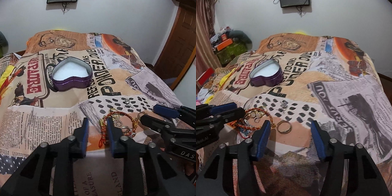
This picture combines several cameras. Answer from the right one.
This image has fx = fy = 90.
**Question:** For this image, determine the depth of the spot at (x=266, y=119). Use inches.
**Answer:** 5.7 inches

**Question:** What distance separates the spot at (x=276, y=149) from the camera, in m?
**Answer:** 0.102 metres

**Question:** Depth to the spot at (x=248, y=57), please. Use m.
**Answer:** 0.887 metres

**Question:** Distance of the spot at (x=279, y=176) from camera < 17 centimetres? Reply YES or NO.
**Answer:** YES

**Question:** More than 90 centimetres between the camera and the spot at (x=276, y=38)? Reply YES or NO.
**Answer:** NO

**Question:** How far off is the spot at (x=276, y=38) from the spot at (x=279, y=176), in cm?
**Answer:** 68.1 centimetres

